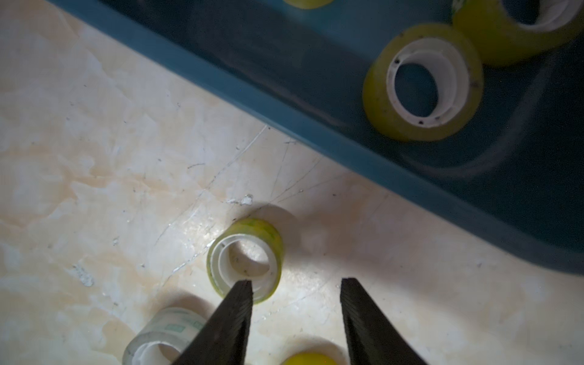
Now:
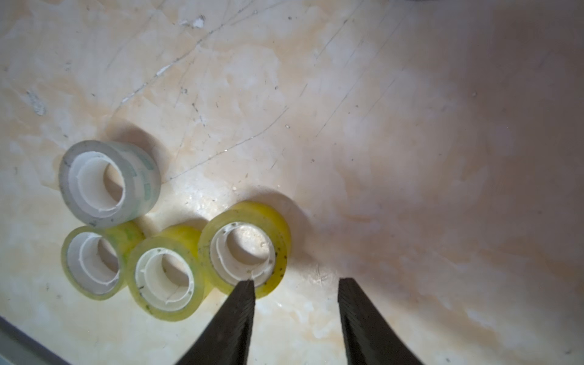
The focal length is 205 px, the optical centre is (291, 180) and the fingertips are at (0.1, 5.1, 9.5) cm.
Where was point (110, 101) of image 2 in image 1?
[161, 271]
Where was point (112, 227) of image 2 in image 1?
out of view
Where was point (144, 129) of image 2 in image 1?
[197, 294]
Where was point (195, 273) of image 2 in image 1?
out of view
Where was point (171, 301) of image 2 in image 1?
out of view
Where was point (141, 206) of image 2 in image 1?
out of view
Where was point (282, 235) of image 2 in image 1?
out of view
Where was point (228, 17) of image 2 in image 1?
[276, 195]
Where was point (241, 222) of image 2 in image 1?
out of view
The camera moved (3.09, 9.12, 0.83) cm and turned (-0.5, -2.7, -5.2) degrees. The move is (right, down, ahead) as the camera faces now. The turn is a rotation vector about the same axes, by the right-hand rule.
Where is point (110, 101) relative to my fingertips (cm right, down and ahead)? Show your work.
Match in image 1: (161, 271)
Lens distortion: small
With the camera's turn undone = (161, 271) rotated by (0.5, 2.7, 5.2) degrees = (167, 255)
Disparity in y = 255 − 101 = 154 px
Pixels from centre = 255 − 180 = 75 px
Depth = (focal length × move down − pixels from centre × move ahead) ÷ disparity = (205 × 9.12 − 75 × 0.83) ÷ 154 = (1869.6 − 62.25) ÷ 154 = 1807.35 ÷ 154 = 11.7 cm
Right of the camera ≈ -10.4 cm
Down from the camera ≈ -4.3 cm
Offset = (right, down, depth) − fingertips = (-10.4, -4.3, 11.7) − (0.1, 5.1, 9.5) = (-10.5, -9.4, 2.2) cm
Between the fingers? no
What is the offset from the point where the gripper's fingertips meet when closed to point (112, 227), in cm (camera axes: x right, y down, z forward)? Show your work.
Match in image 1: out of view, so can't triangulate
Depth by eye ≈ 11.6 cm
Right of the camera ≈ -10.2 cm
Down from the camera ≈ 2.5 cm
Offset = (right, down, depth) − fingertips = (-10.2, 2.5, 11.6) − (0.1, 5.1, 9.5) = (-10.3, -2.6, 2.1) cm
Between the fingers? no
